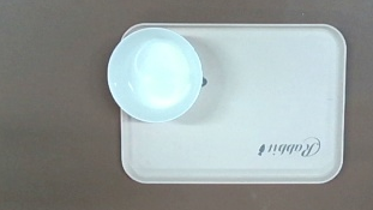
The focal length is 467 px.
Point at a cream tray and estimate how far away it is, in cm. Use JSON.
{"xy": [281, 102], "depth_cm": 63.8}
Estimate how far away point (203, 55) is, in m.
0.63
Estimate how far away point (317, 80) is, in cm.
63.5
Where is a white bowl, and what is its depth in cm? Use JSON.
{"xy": [151, 76], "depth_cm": 61.4}
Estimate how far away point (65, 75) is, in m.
0.64
